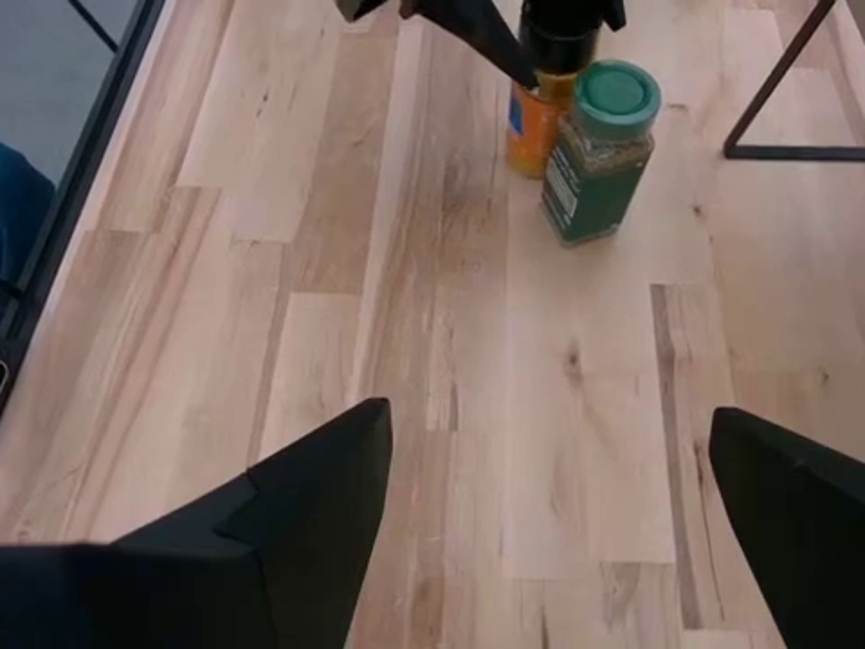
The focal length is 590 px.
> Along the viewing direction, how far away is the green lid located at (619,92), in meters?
0.292 m
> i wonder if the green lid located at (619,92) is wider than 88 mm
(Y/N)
N
